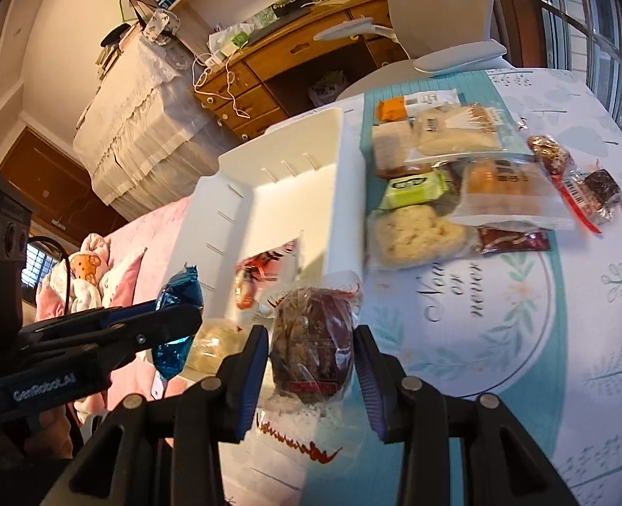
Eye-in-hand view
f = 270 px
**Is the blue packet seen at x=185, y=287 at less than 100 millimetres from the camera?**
no

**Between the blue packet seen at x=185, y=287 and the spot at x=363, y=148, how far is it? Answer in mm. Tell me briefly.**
I get 312 millimetres.

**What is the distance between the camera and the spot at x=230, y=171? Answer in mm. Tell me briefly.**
Its depth is about 412 millimetres.

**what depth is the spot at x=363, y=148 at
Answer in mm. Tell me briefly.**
That's 359 millimetres.

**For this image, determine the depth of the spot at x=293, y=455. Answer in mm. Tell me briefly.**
The depth is 218 millimetres.

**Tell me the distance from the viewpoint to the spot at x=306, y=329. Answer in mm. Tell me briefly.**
Around 100 millimetres.

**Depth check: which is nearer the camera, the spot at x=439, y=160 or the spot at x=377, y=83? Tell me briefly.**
Pretty sure it's the spot at x=439, y=160.

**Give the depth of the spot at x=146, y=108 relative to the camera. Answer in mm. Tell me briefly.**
Its depth is about 1127 millimetres.

